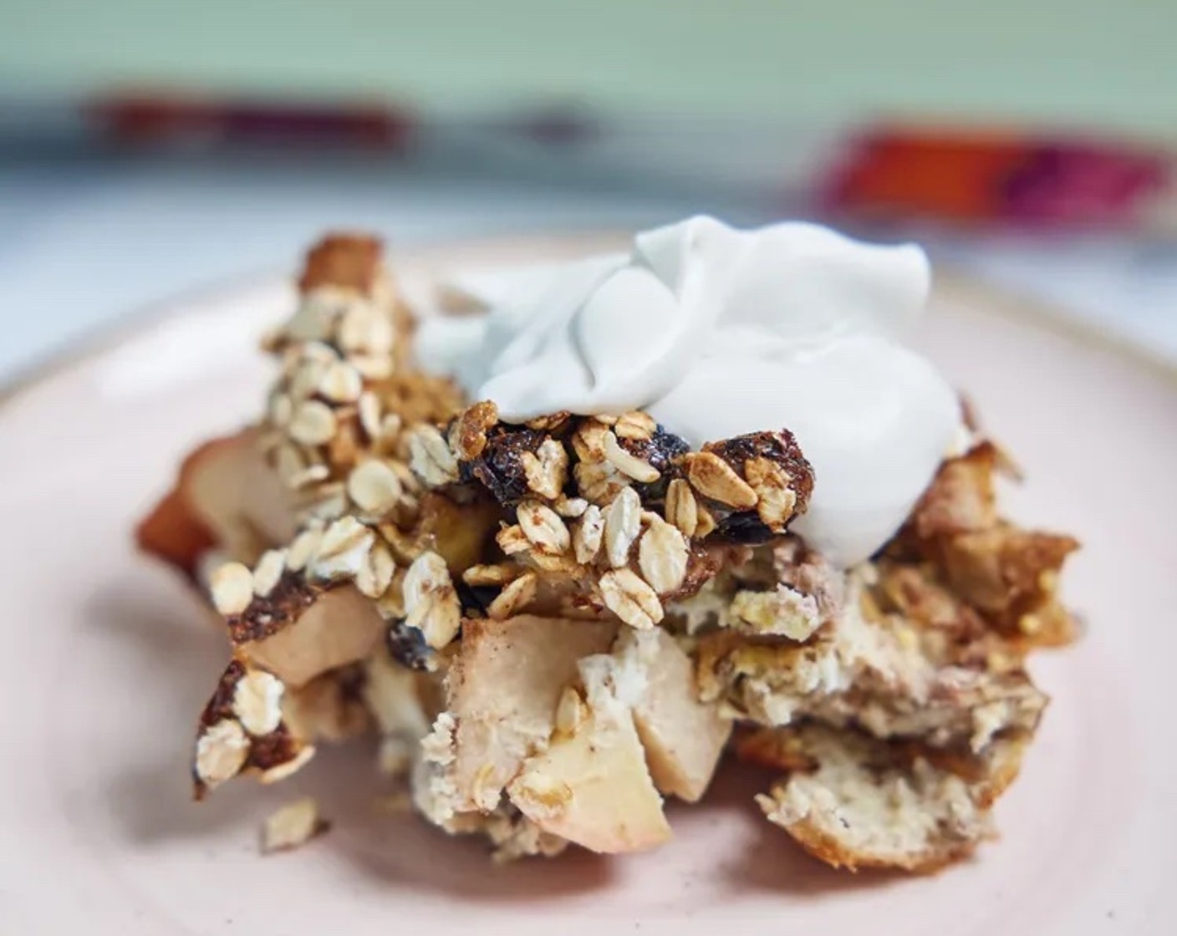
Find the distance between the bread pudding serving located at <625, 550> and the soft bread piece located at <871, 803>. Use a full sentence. distance from the bread pudding serving located at <625, 550> to the soft bread piece located at <871, 803> is roughly 0.045m
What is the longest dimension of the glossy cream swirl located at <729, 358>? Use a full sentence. From one end to the other, the glossy cream swirl located at <729, 358> is roughly 0.061m.
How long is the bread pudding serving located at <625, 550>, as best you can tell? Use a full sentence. Measured along its longest side, the bread pudding serving located at <625, 550> is about 0.102m.
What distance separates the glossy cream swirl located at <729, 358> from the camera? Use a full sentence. In camera coordinates, the glossy cream swirl located at <729, 358> has a depth of 0.258m.
